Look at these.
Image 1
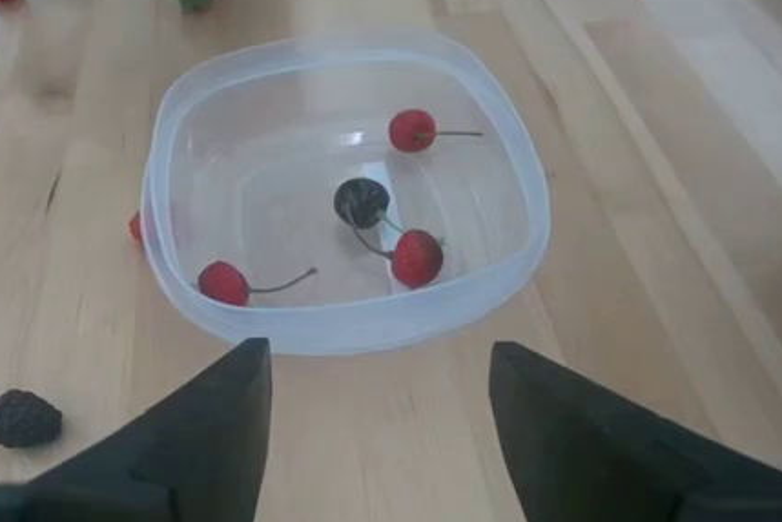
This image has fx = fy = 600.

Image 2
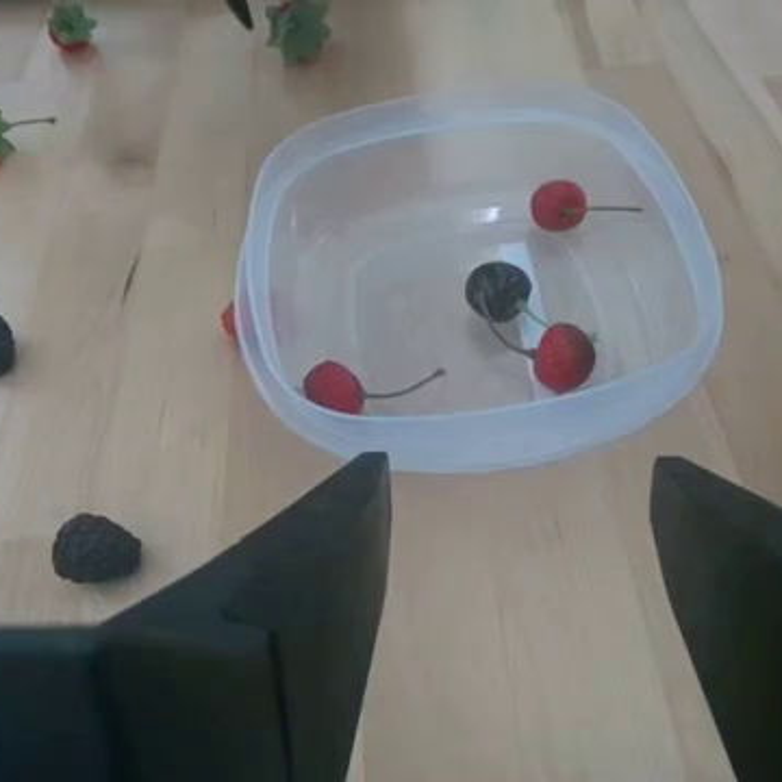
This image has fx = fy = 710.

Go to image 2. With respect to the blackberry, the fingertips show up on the right side of the frame.
